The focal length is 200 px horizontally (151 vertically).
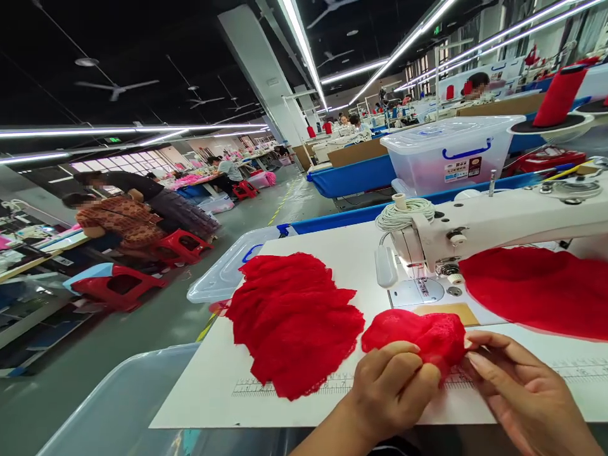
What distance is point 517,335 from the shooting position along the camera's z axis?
0.219 meters

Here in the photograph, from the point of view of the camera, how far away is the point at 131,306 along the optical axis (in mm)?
2520

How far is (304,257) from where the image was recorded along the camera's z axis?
47.4 centimetres

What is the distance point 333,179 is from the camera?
1.735m

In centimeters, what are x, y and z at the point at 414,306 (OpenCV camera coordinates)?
(19.8, 18.8, 33.1)

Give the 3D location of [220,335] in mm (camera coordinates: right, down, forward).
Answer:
(-161, 284, 449)

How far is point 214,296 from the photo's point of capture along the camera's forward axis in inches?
32.69

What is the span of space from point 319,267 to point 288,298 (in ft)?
0.366

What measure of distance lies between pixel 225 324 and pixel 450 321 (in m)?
0.431

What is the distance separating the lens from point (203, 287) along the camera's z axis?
0.896 metres

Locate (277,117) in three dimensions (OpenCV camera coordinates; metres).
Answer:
(-0.706, -4.148, 5.878)

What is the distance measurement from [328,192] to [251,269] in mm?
1453

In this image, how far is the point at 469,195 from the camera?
0.275 meters

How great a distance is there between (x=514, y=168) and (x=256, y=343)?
2463mm

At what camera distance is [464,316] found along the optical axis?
28.3 cm

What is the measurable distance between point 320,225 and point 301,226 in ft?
0.270

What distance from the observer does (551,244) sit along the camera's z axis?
318 millimetres

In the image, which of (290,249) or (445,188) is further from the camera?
(445,188)

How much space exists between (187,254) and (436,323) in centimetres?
310.1
